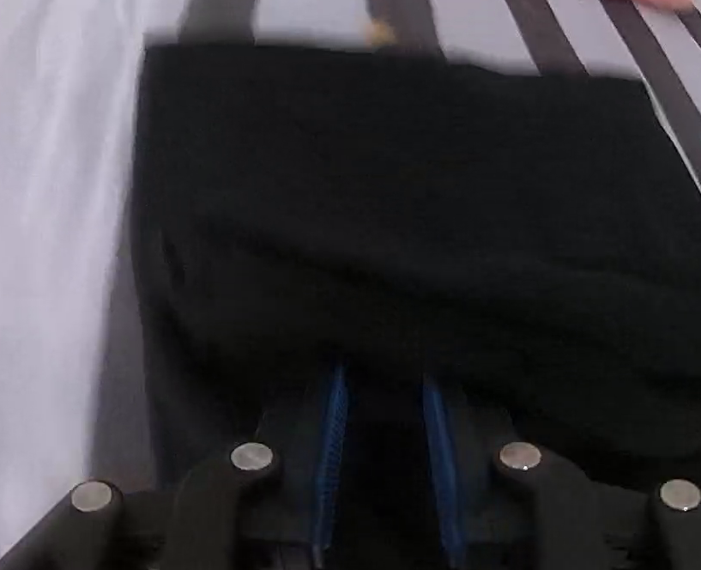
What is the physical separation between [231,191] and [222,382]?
0.232ft

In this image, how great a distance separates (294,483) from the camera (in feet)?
0.25

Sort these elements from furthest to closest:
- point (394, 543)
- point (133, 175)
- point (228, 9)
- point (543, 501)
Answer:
point (228, 9), point (133, 175), point (394, 543), point (543, 501)

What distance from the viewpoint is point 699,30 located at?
380mm

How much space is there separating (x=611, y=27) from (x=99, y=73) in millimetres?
358

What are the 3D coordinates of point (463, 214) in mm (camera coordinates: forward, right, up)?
(197, 43, 27)

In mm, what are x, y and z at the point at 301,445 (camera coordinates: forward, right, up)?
(84, -8, -26)

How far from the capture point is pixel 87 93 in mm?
219

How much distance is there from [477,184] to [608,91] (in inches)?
5.43

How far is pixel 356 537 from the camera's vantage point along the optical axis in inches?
5.89

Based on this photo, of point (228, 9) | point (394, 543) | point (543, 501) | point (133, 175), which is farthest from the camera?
point (228, 9)

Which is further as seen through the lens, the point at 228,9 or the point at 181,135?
the point at 228,9

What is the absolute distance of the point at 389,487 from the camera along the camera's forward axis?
0.504 ft

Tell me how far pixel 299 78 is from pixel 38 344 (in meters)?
0.16

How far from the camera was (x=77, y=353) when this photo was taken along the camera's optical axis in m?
0.17

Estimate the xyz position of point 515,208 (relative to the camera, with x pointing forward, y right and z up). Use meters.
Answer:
(0.204, 0.066, 0.030)

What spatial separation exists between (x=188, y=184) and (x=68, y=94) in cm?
9.7

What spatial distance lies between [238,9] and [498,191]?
177mm

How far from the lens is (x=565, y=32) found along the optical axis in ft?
1.04

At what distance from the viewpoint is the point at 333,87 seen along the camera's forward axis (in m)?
0.23

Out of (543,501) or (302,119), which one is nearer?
(543,501)

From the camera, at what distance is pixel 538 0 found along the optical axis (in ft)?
1.08
